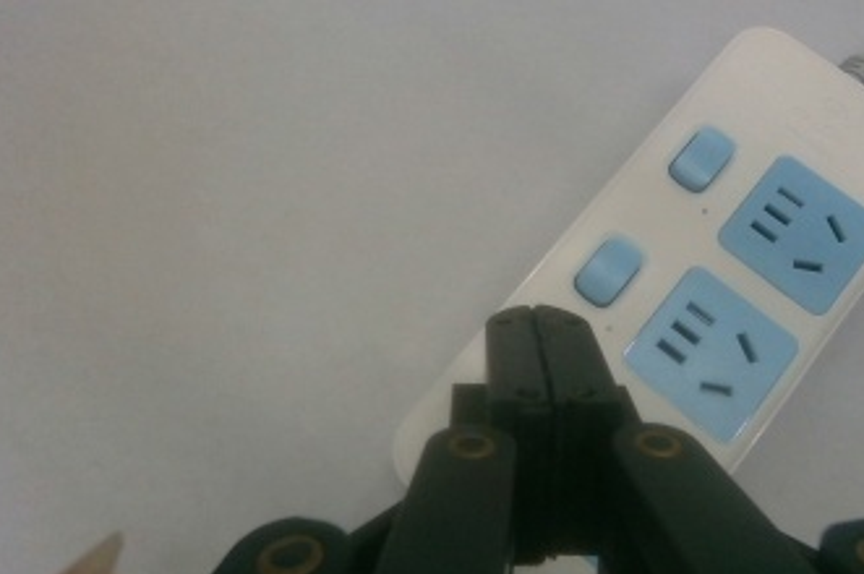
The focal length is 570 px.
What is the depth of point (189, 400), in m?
0.171
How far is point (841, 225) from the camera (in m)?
0.151
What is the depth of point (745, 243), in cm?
15.0
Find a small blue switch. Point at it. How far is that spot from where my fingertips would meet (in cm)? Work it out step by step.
Where the fingertips would meet: pixel (526, 345), depth: about 11.2 cm
Small blue switch: pixel (612, 267), depth: about 14.7 cm
Ahead = object depth - fingertip depth = 14.7 - 11.2 = 3.5 cm
Right of the fingertips: about 2.5 cm
Down from the fingertips: about -1.8 cm
Straight-line distance = sqrt(ahead^2 + right^2 + down^2) = sqrt(3.5^2 + 2.5^2 + (-1.8)^2) = 4.7 cm
